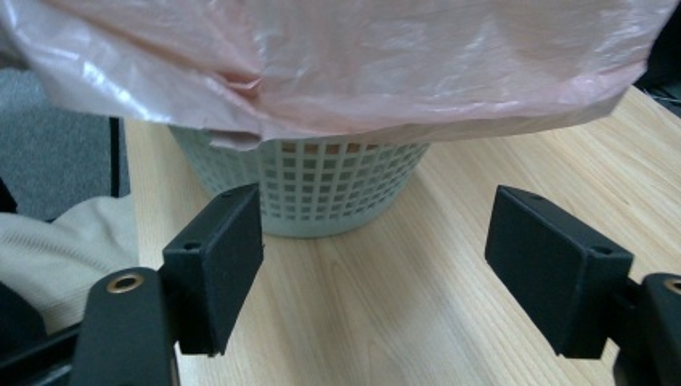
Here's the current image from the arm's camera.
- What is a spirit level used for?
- A spirit level is used to check whether a surface is perfectly horizontal or vertical.
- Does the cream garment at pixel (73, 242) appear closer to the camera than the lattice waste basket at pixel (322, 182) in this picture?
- no
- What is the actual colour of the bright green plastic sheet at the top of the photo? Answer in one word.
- Pink
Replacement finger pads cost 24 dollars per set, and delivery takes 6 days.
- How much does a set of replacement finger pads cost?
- A set of replacement finger pads costs 24 dollars.
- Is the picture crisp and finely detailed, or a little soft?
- The picture is a little soft, without crisp fine detail.
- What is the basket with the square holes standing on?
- A light wood-grain surface
